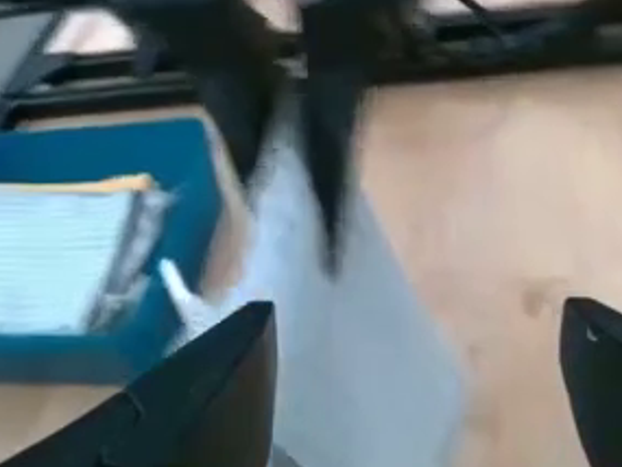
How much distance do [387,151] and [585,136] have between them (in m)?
0.146

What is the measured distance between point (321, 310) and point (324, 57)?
63 mm

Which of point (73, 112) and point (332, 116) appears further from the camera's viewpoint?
point (73, 112)

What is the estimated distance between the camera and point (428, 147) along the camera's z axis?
0.528 m

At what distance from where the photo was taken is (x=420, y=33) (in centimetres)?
59.2

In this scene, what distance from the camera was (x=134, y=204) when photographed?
0.461 metres

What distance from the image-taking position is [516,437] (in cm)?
37.1

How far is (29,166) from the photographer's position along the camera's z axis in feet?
1.795

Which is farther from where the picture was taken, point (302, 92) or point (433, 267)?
point (433, 267)

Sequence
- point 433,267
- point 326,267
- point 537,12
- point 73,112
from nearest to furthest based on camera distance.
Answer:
point 326,267, point 433,267, point 537,12, point 73,112

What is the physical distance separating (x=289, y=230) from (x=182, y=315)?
0.914 ft

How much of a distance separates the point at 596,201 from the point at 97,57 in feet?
1.576

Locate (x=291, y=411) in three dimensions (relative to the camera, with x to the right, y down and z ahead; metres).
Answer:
(-0.004, 0.040, 0.161)

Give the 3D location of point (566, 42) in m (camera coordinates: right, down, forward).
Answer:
(0.203, -0.152, 0.544)

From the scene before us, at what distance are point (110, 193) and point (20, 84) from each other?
0.917ft

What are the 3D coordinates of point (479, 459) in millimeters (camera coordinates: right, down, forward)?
(88, 117, 369)

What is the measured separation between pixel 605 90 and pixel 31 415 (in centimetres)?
46.3

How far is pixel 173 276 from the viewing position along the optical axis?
1.391 feet

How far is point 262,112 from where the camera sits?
0.581 ft

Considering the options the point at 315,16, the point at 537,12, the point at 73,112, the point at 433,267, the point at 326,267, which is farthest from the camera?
the point at 73,112

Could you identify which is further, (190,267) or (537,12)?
(537,12)

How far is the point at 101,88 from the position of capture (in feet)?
2.141

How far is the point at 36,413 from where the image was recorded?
45.9 cm
